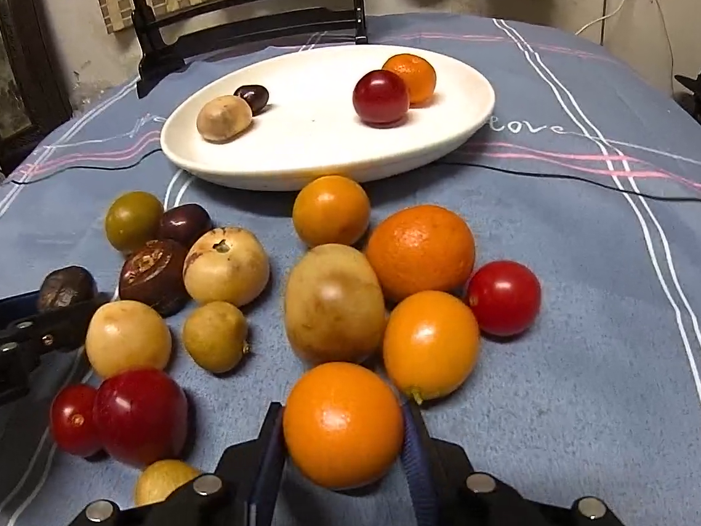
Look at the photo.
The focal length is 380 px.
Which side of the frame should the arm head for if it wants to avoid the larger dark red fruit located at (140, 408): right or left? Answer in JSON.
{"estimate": "right"}
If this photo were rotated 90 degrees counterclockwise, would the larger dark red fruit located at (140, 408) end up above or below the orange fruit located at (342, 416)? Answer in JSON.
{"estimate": "below"}
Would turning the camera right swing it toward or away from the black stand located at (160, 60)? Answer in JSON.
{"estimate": "away from"}
